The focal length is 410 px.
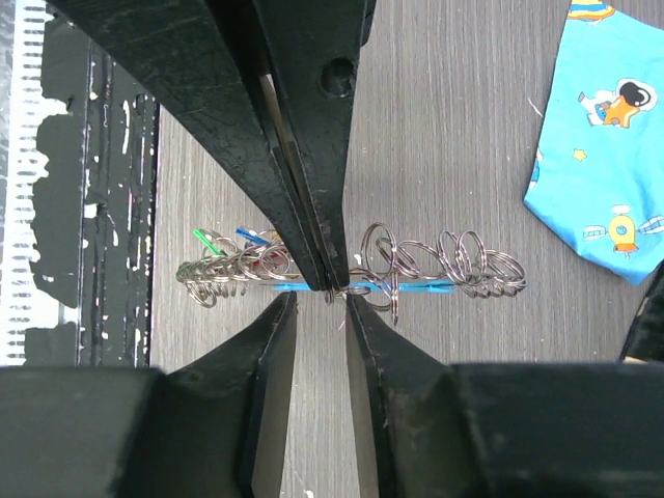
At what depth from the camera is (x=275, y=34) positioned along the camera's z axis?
76mm

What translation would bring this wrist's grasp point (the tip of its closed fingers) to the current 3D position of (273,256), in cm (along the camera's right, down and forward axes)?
(-2.1, -1.6, 3.2)

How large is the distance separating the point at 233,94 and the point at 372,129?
33.3 centimetres

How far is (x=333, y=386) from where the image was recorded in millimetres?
385

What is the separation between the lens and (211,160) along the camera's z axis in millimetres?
384

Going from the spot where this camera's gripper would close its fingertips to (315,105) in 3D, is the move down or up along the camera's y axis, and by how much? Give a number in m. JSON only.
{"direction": "up", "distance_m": 0.051}

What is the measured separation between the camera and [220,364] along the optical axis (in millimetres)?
82

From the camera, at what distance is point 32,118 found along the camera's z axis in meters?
0.369

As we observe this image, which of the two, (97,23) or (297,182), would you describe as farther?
(297,182)

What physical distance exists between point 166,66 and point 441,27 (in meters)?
0.414

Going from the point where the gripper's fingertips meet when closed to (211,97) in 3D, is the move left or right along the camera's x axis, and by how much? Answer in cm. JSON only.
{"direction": "left", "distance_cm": 2.2}

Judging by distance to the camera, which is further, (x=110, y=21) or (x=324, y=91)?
(x=324, y=91)

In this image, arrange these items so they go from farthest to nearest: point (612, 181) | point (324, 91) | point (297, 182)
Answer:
1. point (612, 181)
2. point (297, 182)
3. point (324, 91)

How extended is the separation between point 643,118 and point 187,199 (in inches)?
17.95

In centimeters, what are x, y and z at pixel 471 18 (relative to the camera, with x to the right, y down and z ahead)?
(14.9, -24.2, 41.5)

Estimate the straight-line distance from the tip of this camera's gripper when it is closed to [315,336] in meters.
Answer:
0.244

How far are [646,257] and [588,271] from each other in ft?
0.171

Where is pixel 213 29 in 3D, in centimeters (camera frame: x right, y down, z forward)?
(-2.0, -4.0, 7.2)

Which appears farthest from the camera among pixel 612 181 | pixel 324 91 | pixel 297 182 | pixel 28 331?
pixel 612 181

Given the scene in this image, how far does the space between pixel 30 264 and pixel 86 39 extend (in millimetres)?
214

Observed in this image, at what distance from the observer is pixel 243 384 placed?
0.223 ft

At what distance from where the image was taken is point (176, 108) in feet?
0.285

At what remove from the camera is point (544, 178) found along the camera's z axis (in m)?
0.395

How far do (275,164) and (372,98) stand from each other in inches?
13.01

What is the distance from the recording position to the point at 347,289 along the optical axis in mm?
152

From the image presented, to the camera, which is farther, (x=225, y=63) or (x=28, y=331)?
(x=28, y=331)

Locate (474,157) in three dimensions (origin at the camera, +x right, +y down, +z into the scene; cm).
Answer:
(14.9, -9.7, 40.8)
